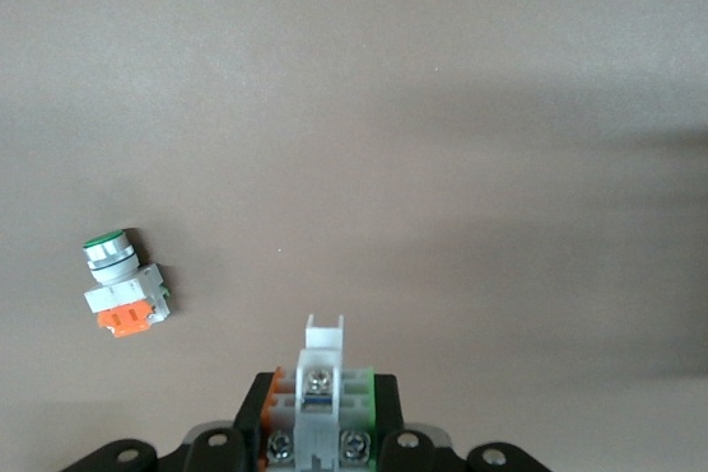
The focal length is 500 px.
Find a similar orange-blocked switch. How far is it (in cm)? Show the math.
Position in the image: (126, 319)
Edges: (102, 326), (152, 312)
Size in pixels = √((152 − 102)² + (326 − 312)²) = 52 px
Physical size ≈ 3.3 cm
Distance from the camera = focal length × physical size ÷ size in pixels = 500 × 3.3 ÷ 52 = 31.7 cm
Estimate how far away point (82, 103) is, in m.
0.297
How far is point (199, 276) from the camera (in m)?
0.329
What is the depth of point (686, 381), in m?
0.344
